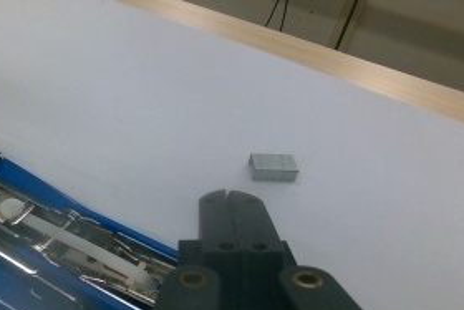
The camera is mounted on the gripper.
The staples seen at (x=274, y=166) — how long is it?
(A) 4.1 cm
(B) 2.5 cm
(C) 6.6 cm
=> (B) 2.5 cm
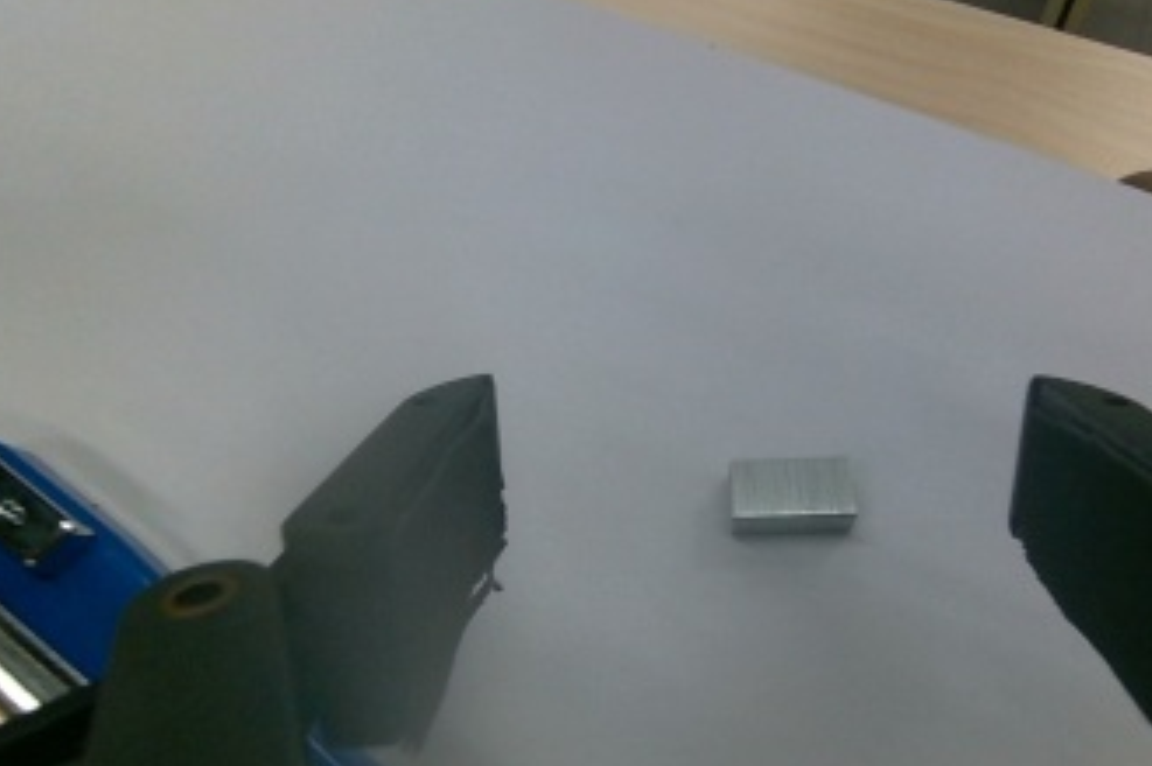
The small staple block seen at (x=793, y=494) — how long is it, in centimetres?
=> 2.4 cm
